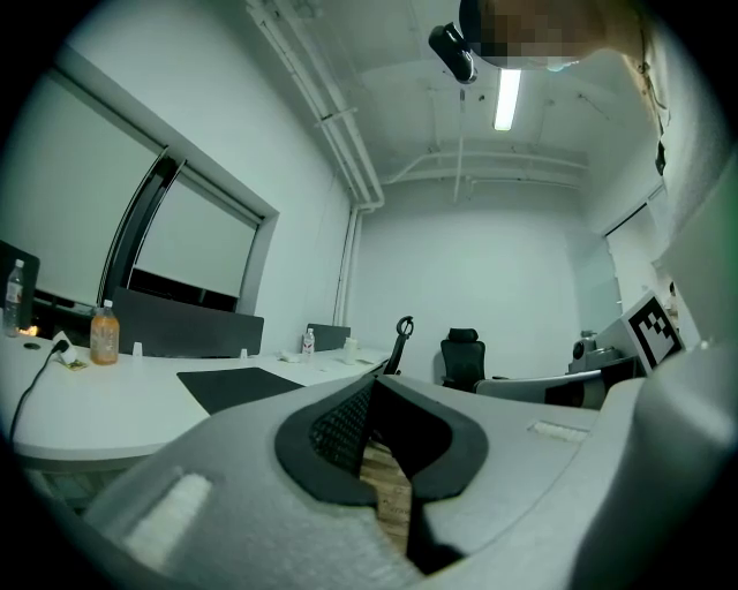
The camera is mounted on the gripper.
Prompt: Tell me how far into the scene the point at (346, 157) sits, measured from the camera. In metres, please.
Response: Close to 1.595 metres.

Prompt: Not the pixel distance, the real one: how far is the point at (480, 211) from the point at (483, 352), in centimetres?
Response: They're about 189.3 centimetres apart.

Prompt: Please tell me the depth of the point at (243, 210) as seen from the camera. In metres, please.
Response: Looks like 1.008 metres.

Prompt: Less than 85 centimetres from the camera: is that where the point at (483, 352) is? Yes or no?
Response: no

